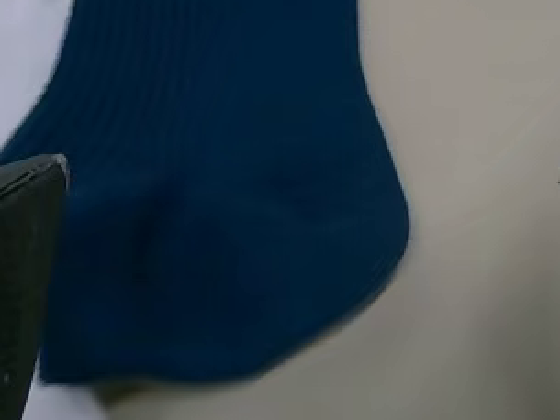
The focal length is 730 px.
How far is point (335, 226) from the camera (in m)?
0.142
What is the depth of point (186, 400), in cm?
13.0
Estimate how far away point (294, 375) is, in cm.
13.0
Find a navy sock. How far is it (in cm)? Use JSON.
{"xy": [239, 213], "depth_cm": 14.5}
